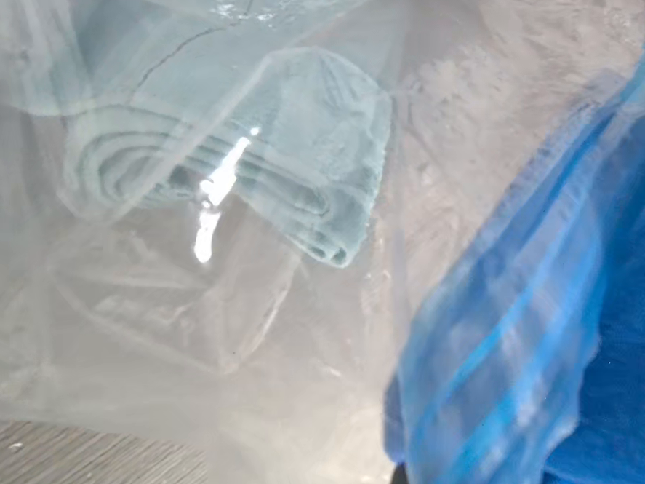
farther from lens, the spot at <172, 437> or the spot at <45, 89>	spot at <172, 437>
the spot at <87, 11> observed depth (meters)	0.25
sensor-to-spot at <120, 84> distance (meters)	0.25
